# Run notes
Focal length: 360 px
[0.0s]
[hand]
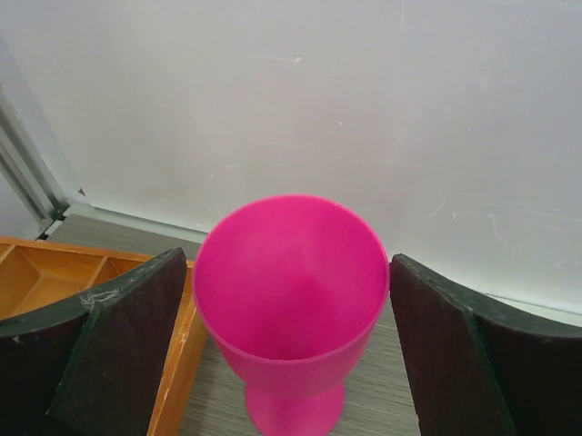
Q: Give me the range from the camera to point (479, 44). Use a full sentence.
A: Point (479, 44) has a depth from the camera of 20.1 cm.
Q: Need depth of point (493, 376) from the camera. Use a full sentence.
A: In camera coordinates, point (493, 376) has a depth of 7.4 cm.
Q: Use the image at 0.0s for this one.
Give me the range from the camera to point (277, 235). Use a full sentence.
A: The z-distance from the camera to point (277, 235) is 18.1 cm.
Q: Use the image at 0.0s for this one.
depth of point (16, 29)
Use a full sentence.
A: The camera sees point (16, 29) at a depth of 27.2 cm.
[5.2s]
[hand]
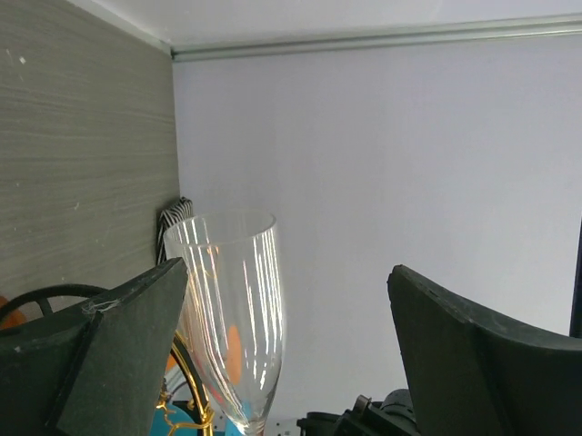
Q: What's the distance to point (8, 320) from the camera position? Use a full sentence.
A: In camera coordinates, point (8, 320) has a depth of 42.7 cm.
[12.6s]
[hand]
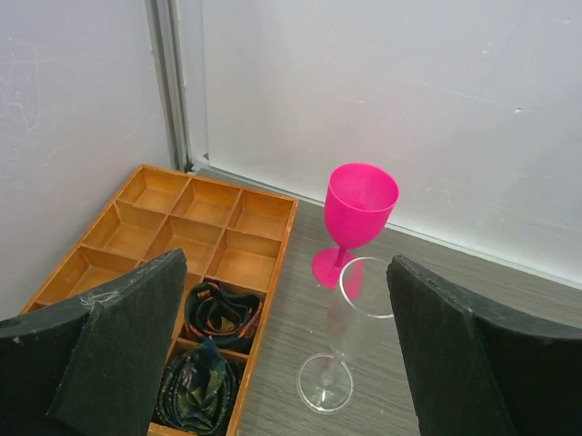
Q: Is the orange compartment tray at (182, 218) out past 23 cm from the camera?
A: yes
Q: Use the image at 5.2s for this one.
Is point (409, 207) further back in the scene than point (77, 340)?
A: yes
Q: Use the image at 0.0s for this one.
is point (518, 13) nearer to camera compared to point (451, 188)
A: yes
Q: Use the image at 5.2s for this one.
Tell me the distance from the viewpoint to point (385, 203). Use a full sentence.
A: From the lens, point (385, 203) is about 83.8 cm away.
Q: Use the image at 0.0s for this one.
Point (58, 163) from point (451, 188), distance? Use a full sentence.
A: The Euclidean distance from point (58, 163) to point (451, 188) measures 39.5 cm.
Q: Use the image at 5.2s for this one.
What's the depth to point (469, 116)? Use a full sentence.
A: The camera's distance to point (469, 116) comes out to 77.3 cm.
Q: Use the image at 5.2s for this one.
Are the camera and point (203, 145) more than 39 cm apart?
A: yes
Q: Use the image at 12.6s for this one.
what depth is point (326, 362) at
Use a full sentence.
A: Point (326, 362) lies at roughly 43.4 cm from the camera.
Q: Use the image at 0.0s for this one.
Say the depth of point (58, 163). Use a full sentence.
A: Point (58, 163) is at a depth of 38.3 cm.
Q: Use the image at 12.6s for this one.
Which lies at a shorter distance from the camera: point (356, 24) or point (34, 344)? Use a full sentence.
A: Between point (356, 24) and point (34, 344), the one that comes first in depth is point (34, 344).
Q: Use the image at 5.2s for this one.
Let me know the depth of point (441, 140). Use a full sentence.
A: Along the camera's viewing axis, point (441, 140) is 79.2 cm out.
